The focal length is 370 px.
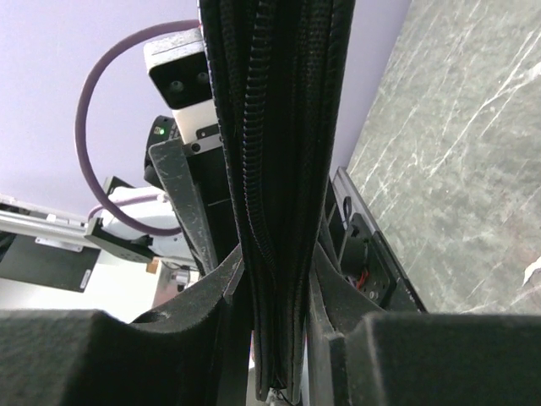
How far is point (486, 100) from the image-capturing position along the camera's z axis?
377 millimetres

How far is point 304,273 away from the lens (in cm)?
10.7

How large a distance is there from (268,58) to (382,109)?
62.8 cm

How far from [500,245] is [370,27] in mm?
520

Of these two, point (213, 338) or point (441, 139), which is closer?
point (213, 338)

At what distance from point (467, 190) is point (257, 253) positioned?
347mm

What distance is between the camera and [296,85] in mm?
78

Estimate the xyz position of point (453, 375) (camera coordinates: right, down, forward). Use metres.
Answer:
(0.015, 0.014, 0.029)

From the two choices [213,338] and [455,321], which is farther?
[213,338]

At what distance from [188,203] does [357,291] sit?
0.155 metres

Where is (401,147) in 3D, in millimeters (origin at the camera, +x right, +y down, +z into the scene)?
(199, -84, 546)

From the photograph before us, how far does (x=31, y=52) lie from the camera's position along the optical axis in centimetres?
70.1

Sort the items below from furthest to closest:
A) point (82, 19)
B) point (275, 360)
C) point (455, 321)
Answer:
point (82, 19), point (275, 360), point (455, 321)

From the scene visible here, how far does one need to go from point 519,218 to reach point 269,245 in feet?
0.960

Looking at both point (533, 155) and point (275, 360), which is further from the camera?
point (533, 155)

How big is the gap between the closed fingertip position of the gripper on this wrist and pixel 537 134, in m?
0.282

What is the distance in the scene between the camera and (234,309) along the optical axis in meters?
0.095

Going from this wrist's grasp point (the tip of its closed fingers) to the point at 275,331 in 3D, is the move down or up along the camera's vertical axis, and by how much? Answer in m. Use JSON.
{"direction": "down", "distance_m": 0.024}

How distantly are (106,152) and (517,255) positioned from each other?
763 mm

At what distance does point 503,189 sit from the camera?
325mm

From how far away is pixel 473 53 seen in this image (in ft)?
1.365

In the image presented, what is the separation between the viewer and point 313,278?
99mm

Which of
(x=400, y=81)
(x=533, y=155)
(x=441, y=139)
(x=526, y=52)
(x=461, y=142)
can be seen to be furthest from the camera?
(x=400, y=81)

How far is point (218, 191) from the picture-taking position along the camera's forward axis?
0.783 feet

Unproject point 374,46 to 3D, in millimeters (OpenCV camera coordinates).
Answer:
(202, -301, 692)

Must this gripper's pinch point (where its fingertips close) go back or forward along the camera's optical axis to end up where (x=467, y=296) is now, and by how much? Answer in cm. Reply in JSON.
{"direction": "forward", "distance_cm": 19.0}

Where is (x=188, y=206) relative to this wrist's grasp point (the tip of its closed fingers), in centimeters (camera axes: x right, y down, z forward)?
(-5.3, -1.6, 7.5)
